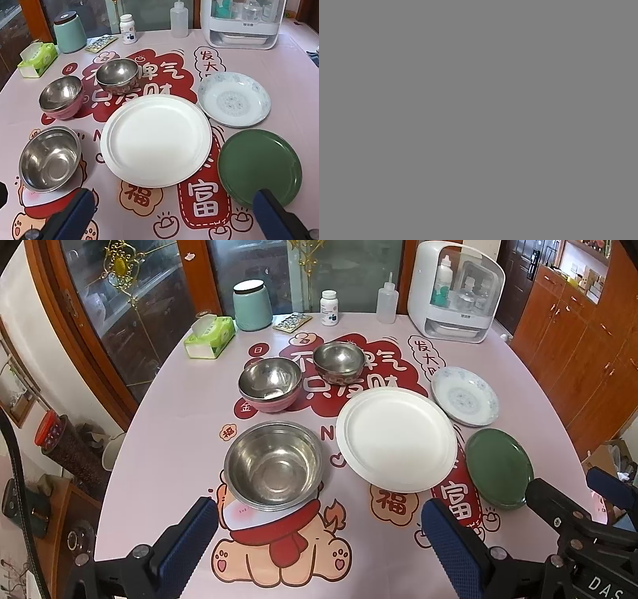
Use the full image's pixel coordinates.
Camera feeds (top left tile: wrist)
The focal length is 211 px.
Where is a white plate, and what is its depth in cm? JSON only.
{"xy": [155, 140], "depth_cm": 44.1}
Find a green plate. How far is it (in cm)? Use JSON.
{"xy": [260, 165], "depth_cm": 38.7}
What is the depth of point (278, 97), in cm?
51.0
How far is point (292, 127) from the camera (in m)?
0.450
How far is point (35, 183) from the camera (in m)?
0.351
